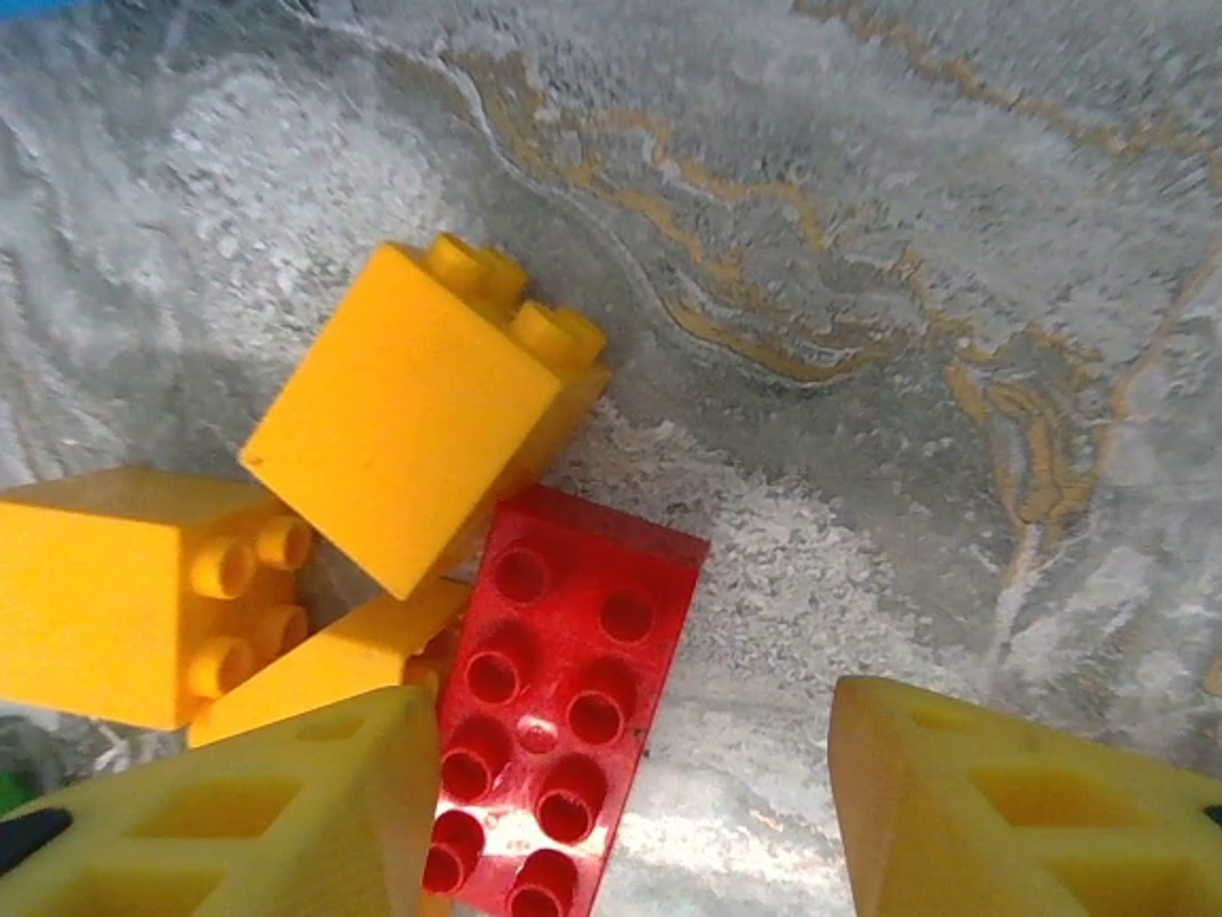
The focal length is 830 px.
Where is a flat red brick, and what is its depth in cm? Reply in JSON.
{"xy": [561, 688], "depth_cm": 12.0}
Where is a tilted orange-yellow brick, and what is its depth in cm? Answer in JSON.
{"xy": [423, 419], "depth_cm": 11.0}
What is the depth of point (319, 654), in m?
0.117
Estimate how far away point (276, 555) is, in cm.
13.6
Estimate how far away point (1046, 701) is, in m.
0.128
